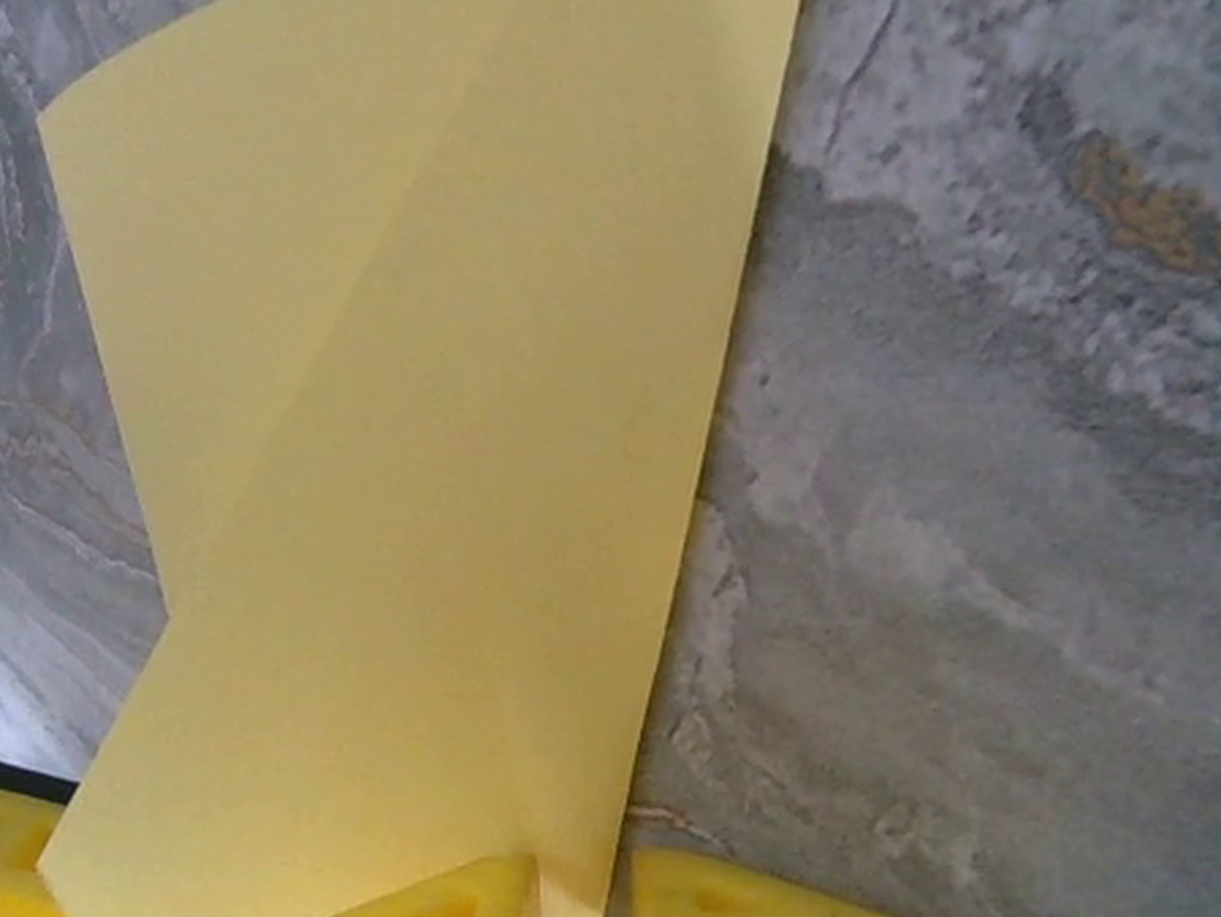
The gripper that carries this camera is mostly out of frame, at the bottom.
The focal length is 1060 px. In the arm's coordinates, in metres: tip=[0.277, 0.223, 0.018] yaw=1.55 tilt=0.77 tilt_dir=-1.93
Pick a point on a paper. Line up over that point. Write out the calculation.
Paper: pixel (408, 207)
Going straight down, the gripper lands at: (606, 891)
Offset right in the picture: about -0.017 m
Offset up in the picture: about 0.060 m
Picture right, in the arm's axes = (cos(yaw), sin(yaw)) = (cos(1.55), sin(1.55)) = (0.021, 1.000)
Picture up, in the arm's axes = (-sin(yaw), cos(yaw)) = (-1.000, 0.021)
Move = offset right * picture right + offset up * picture up = -0.017 * (0.021, 1.000) + 0.060 * (-1.000, 0.021) = (-0.060, -0.016) m
New position = tip + move = (0.277, 0.223) + (-0.060, -0.016) = (0.217, 0.207) m
Length of the move = sqrt((-0.060)^2 + (-0.016)^2) = 0.062 m
Lined up already (within 0.02 m)? 0.062 >= 0.02, so no
